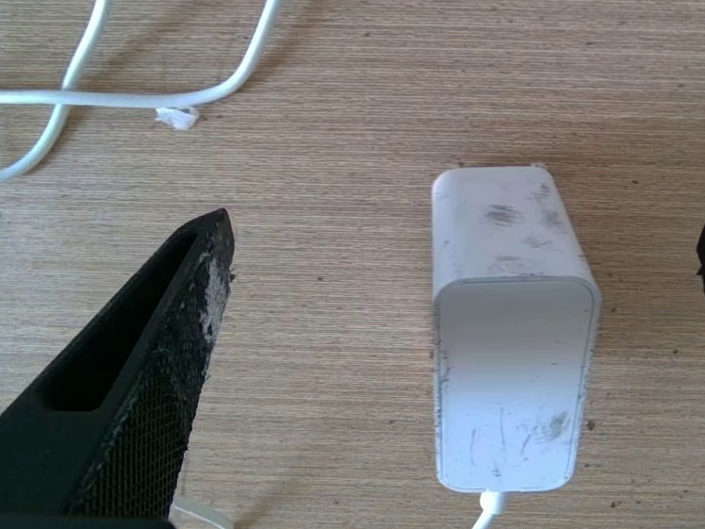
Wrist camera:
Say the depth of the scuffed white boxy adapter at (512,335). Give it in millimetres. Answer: around 107 millimetres
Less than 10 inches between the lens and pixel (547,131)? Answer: yes
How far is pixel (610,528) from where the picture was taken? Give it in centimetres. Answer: around 16.9 centimetres
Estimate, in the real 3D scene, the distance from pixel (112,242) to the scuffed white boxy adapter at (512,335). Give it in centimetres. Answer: around 10.7 centimetres
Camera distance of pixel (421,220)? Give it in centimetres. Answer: around 15.4 centimetres
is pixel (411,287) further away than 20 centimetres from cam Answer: no
